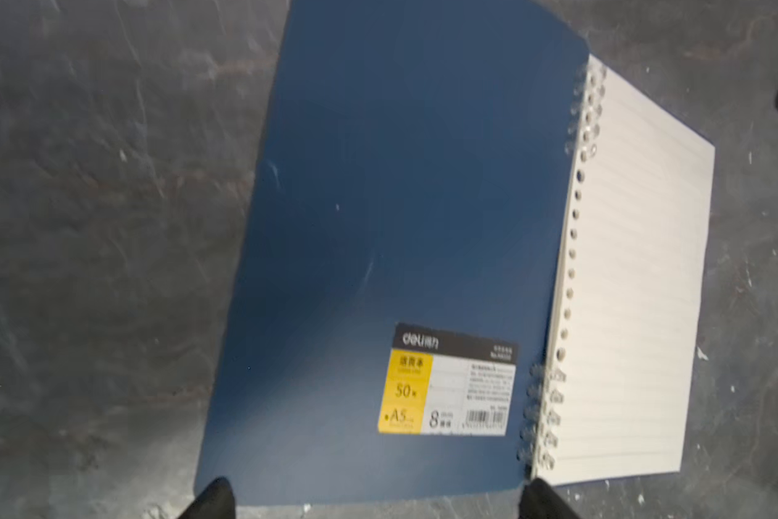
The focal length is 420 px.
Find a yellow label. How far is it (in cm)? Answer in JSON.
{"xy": [406, 382], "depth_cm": 16.9}
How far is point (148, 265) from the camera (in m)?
0.124
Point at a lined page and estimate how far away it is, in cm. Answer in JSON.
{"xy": [637, 215], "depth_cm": 24.4}
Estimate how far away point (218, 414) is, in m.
0.134
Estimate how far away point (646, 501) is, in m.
0.257
